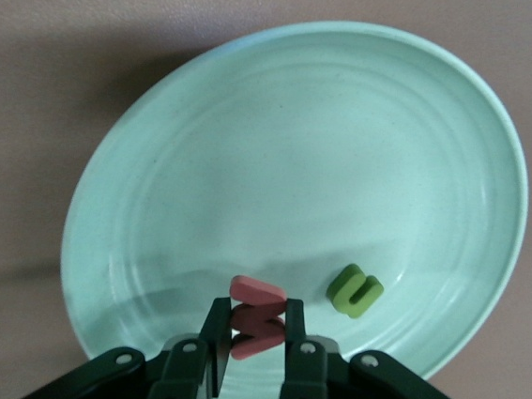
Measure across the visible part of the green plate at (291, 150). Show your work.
Actual size ≈ 18.2 cm
Opposite edges: (80, 180), (526, 209)
Size in pixels = √((526 - 80)² + (209 - 180)²) = 447 px
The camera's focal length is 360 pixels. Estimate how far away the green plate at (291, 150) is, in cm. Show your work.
Depth = focal length · actual size / size in pixels = 360 · 18.2 / 447 = 14.7 cm
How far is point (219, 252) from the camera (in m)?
0.165
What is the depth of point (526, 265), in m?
0.214
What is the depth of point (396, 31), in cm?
11.9
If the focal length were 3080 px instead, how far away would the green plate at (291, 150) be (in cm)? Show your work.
Depth = focal length · actual size / size in pixels = 3080 · 18.2 / 447 = 125.4 cm
